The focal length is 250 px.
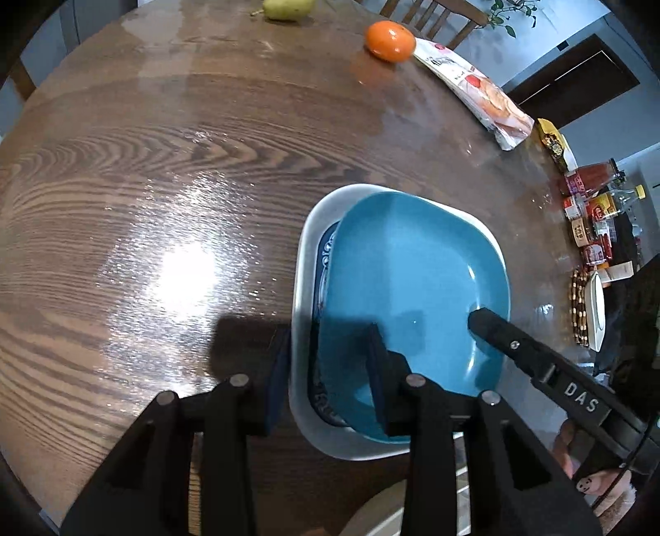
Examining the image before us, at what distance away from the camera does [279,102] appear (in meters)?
0.16

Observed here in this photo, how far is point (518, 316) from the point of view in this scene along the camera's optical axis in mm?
212

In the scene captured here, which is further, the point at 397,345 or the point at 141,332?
the point at 397,345

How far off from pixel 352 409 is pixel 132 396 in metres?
0.12

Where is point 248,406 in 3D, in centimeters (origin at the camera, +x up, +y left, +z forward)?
(-4.2, 2.6, 6.7)

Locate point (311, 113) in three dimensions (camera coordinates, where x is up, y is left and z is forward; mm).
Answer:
(118, 15, 164)

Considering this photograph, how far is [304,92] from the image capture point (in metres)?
0.17

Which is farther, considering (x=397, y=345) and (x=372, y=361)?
(x=397, y=345)

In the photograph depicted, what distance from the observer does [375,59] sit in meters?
0.21

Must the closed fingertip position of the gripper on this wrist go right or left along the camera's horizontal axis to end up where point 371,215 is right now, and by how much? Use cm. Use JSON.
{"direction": "right", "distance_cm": 2.1}

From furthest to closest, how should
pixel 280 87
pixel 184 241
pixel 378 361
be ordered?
pixel 280 87 → pixel 184 241 → pixel 378 361

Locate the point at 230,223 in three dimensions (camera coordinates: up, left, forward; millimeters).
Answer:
(25, 55, 130)

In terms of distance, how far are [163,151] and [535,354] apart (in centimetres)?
24.5

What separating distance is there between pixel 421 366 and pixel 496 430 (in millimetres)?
89

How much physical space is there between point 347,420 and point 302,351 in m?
0.04

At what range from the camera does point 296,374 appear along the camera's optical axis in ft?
0.36

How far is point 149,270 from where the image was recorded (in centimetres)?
10.9

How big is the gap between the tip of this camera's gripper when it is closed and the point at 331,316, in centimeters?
1.6

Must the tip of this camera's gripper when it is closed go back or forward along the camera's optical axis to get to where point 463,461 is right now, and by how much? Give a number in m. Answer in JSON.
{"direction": "forward", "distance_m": 0.025}

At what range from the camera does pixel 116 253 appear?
4.02 inches

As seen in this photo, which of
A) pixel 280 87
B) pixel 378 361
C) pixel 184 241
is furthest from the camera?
pixel 280 87

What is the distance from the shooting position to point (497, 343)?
12.3cm

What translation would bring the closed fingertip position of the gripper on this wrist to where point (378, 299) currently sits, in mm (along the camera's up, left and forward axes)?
(19, -26, 6)

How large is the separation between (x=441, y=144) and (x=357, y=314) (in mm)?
195

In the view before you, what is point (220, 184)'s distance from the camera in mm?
131

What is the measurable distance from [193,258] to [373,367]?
0.338ft

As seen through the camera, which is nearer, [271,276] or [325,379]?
[325,379]
